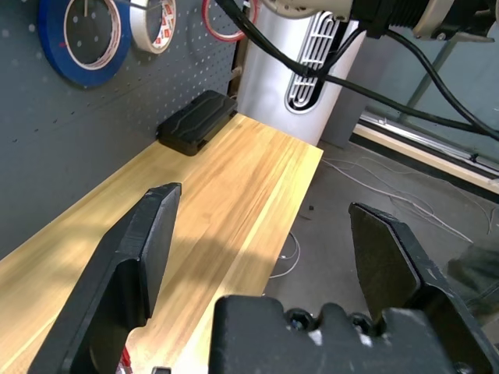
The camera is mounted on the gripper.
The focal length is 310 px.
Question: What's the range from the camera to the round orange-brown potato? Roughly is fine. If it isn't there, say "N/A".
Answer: N/A

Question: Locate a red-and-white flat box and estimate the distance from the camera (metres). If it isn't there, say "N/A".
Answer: N/A

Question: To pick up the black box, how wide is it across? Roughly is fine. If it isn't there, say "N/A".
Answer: approximately 0.08 m

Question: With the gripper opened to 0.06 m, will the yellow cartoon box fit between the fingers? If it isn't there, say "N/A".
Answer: N/A

